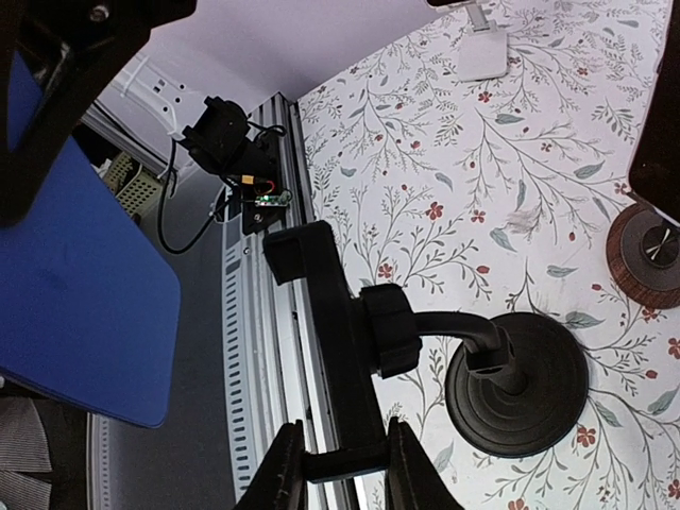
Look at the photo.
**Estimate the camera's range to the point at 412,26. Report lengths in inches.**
about 22.3 in

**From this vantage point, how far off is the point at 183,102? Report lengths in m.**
about 0.381 m

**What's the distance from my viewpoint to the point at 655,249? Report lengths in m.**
about 0.208 m

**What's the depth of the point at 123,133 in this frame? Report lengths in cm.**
about 62.4 cm

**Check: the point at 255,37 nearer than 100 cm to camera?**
yes

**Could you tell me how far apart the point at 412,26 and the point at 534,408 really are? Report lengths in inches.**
about 24.8 in

